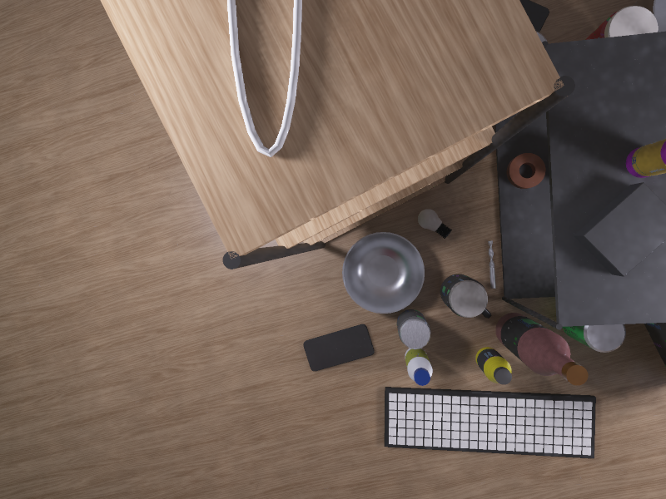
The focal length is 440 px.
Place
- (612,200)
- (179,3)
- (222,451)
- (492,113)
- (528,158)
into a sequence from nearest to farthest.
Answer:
(492,113) → (179,3) → (612,200) → (528,158) → (222,451)

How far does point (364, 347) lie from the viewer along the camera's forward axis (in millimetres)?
961

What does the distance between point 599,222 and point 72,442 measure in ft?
3.92

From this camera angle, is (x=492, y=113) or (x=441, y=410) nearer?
(x=492, y=113)

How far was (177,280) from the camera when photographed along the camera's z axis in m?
1.01

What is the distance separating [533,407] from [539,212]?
41.0cm

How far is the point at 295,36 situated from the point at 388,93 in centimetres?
8.9

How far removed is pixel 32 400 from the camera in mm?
1059

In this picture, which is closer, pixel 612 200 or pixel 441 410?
pixel 612 200

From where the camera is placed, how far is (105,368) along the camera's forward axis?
1.04 meters

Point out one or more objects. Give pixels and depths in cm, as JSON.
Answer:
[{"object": "keyboard", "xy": [490, 422], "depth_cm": 92.9}, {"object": "bottle", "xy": [494, 366], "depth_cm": 84.4}, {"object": "bowl", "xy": [383, 273], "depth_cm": 95.6}]

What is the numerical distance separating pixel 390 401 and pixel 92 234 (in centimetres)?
78.1

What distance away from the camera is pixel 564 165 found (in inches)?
25.16

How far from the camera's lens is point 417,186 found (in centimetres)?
74.1

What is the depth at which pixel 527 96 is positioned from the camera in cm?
34.9

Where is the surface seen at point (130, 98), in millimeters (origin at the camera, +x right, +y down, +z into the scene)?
(-465, -346, 1008)

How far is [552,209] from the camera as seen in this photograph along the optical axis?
0.65 m

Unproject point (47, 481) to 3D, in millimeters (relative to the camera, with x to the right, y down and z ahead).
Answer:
(-691, 562, 1062)
